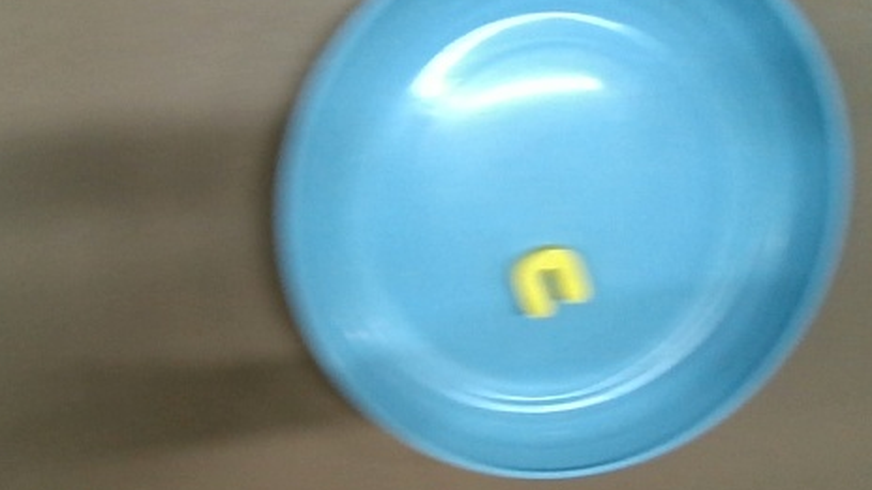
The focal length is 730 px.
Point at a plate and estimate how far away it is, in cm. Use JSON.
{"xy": [643, 171], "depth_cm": 26.8}
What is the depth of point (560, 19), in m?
0.253
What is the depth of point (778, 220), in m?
0.267
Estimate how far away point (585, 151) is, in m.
0.265
